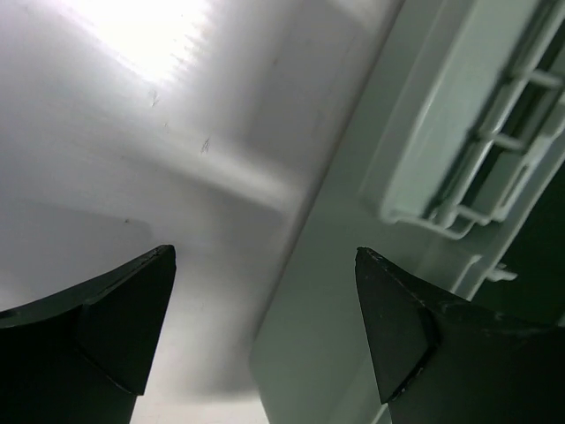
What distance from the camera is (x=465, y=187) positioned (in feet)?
0.39

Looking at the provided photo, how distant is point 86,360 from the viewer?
0.08 meters

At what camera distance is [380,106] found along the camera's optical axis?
177 millimetres

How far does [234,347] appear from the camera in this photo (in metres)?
0.24

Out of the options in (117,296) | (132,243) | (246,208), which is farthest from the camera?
(246,208)

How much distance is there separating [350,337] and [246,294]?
0.278ft

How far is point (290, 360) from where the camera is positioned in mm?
199

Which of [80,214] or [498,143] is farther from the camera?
[80,214]

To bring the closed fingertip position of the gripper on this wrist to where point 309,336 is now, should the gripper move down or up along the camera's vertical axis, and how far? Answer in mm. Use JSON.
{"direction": "down", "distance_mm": 49}

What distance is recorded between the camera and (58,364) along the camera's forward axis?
7.3cm

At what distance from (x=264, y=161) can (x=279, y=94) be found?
0.117ft

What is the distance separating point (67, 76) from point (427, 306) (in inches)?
5.81

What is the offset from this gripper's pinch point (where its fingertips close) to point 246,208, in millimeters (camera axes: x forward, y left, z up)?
(48, 11, 20)

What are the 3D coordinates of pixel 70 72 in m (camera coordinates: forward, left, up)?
(0.132, 0.079, 0.055)

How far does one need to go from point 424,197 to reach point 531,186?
3.4 centimetres

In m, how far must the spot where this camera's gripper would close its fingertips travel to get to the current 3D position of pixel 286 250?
0.08

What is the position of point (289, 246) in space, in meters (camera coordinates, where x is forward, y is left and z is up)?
(0.225, -0.009, -0.020)

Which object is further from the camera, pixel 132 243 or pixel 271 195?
pixel 271 195

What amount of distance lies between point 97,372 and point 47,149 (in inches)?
3.80

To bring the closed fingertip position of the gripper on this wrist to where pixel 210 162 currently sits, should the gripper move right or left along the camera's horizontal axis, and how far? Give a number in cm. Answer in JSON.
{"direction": "left", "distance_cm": 2.8}

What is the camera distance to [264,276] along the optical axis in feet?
0.74

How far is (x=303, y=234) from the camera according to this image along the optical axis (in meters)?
0.21

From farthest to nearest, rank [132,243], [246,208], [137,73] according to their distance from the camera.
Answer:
[246,208], [132,243], [137,73]

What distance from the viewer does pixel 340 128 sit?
0.670ft

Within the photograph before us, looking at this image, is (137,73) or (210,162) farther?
(210,162)

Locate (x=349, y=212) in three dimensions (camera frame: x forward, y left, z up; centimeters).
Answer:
(18.0, -3.8, 0.2)

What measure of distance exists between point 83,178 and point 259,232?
0.10 metres
